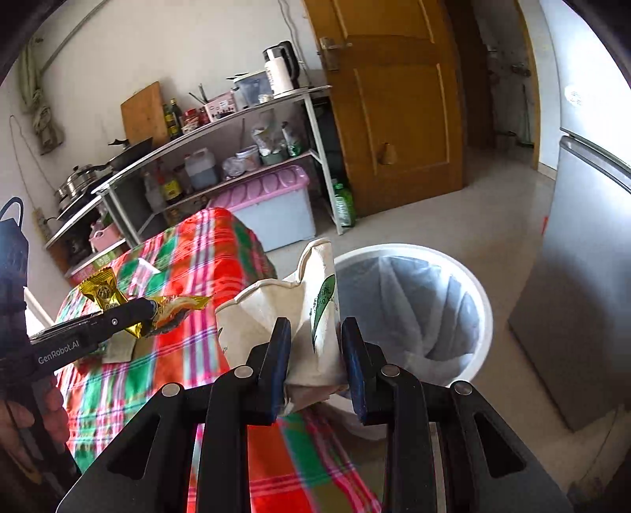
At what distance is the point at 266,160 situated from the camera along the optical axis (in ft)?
3.89

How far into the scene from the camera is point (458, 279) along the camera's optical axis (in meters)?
0.27

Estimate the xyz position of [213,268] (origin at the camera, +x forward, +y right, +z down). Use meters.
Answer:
(0.324, -0.142, 0.003)

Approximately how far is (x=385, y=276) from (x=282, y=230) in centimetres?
88.7

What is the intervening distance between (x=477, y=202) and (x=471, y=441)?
1.54 metres

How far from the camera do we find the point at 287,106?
1158 mm

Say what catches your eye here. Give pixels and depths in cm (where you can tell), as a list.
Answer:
- grey fridge [584, 276]
- table [256, 454]: 13.3 cm
- crushed white paper cup [300, 316]: 13.1 cm

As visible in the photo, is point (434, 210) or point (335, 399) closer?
point (335, 399)

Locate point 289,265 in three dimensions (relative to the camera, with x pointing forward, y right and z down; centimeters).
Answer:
(114.0, -11.4, -0.3)

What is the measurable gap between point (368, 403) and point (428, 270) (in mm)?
294

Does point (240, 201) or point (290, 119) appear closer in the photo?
point (240, 201)

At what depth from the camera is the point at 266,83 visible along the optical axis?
0.90 metres

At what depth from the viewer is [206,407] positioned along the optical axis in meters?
0.06

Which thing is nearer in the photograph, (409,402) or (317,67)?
(409,402)

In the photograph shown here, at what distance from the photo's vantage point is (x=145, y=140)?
0.84m

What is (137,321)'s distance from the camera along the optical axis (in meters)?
0.15

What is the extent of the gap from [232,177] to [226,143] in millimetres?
245

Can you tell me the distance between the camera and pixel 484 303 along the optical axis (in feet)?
0.73
